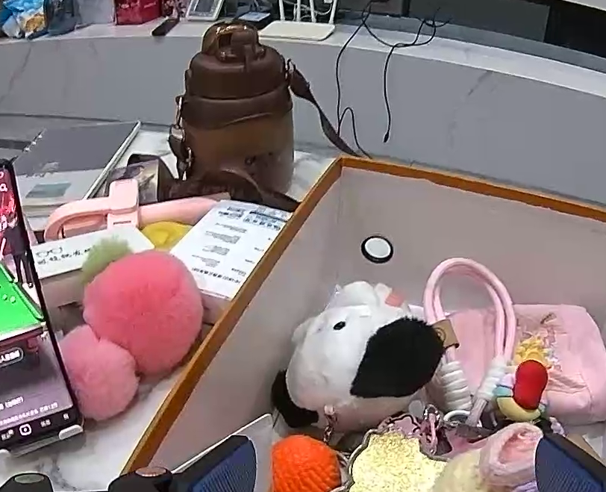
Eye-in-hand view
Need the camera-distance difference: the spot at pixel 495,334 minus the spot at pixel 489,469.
0.151 m

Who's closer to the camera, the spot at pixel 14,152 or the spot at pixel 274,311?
the spot at pixel 274,311

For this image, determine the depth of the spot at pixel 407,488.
0.241 m

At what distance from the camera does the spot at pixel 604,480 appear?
0.091 m

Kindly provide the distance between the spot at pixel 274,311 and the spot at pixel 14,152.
1.754 m

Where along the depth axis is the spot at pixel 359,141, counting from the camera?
1.534 m

